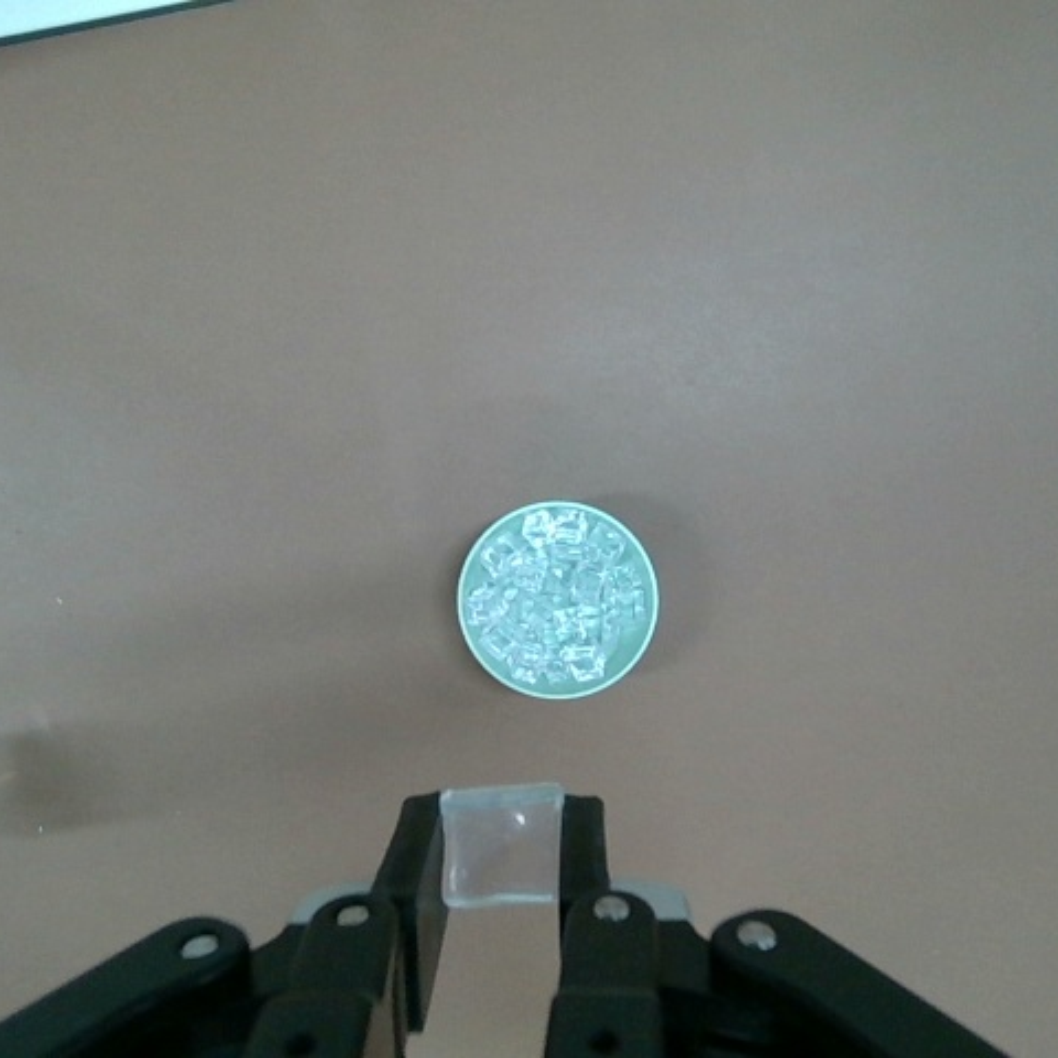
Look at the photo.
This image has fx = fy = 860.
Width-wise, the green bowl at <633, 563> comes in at 0.14 m.
